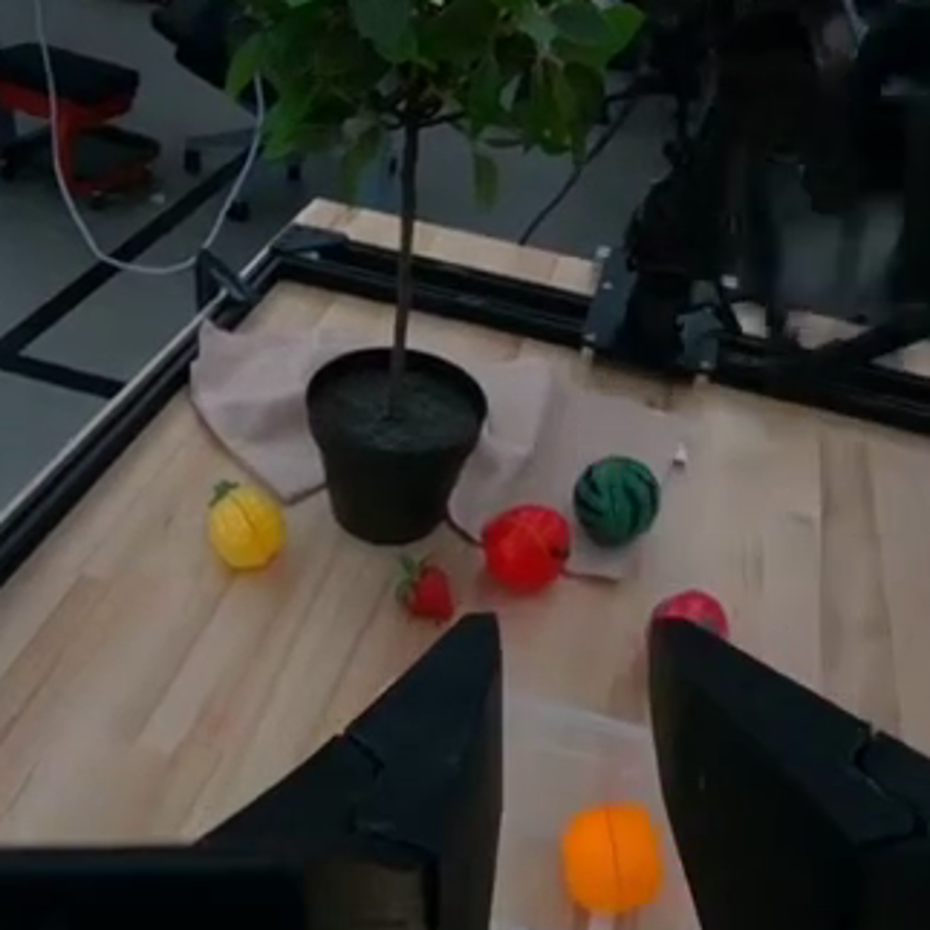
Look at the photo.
**Counting the orange at x=607, y=844 and the potted plant at x=382, y=56, how many lie further left in the image than the potted plant at x=382, y=56: one or none?**
none

**Would choosing the potted plant at x=382, y=56 be an error if the request was for whichever of the potted plant at x=382, y=56 and the orange at x=607, y=844 is further left in the image?**
no

